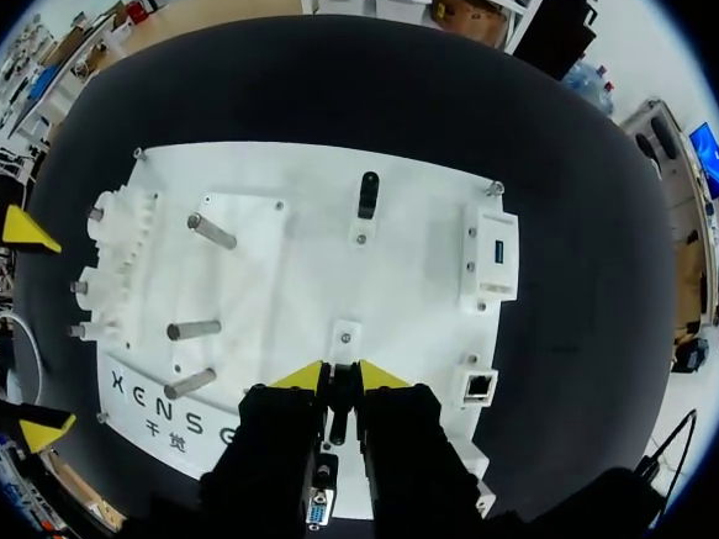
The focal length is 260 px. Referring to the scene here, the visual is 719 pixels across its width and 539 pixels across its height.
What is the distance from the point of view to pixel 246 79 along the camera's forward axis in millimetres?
169

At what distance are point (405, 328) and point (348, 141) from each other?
124 mm

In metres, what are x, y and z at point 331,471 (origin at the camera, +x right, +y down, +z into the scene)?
(-0.014, 0.105, 0.105)

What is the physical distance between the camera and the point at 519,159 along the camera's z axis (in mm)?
167

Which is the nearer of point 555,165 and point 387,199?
point 387,199

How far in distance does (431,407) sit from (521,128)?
0.747ft

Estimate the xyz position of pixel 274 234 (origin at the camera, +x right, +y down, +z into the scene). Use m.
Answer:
(-0.047, -0.019, 0.138)

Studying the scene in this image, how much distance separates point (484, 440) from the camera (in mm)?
135

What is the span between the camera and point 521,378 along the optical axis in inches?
5.63

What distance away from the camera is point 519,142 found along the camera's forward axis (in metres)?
0.169

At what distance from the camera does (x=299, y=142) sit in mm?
158

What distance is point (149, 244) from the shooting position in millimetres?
137

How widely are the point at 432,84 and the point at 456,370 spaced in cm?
21.6

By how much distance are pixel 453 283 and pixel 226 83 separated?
24.9 cm

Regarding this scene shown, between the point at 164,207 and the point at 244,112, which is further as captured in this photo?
the point at 244,112

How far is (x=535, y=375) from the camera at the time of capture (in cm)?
14.4

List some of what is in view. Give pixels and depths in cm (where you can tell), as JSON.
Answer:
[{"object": "white USB socket block", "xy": [496, 257], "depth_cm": 12.2}, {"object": "white board", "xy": [294, 279], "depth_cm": 13.9}, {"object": "Ethernet socket", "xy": [477, 384], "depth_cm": 12.0}, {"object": "black Ethernet cable plug", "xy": [338, 418]}]
